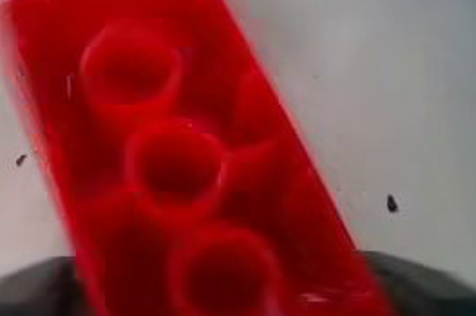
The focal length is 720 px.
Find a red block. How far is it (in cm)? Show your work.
Position in the image: (238, 300)
Edge pixels: (72, 234), (300, 143)
Apparent size = √((300 - 72)² + (234 - 143)²) = 245 px
Physical size ≈ 3.0 cm
Distance = focal length × physical size / apparent size = 720 × 3.0 / 245 = 8.8 cm
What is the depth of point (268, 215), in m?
0.10
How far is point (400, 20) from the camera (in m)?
0.13
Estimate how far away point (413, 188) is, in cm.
10.8
